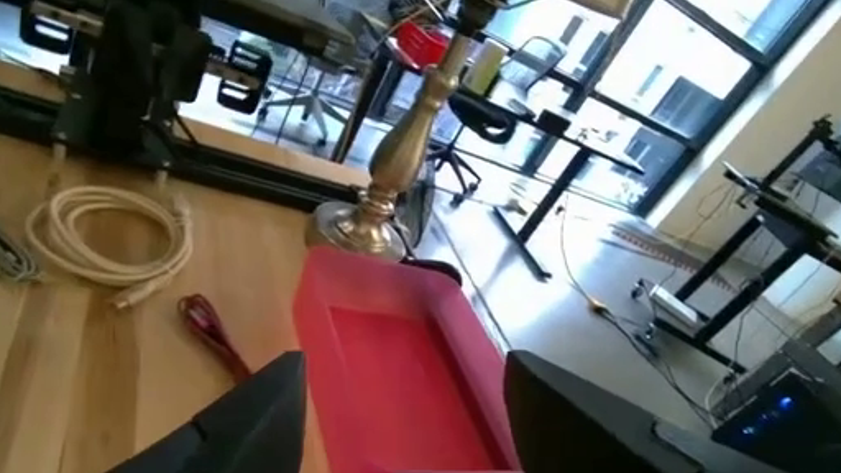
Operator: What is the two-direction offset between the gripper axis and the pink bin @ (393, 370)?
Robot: 0.019 meters right / 0.222 meters down
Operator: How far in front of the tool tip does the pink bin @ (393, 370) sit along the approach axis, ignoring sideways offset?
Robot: 0.381 meters
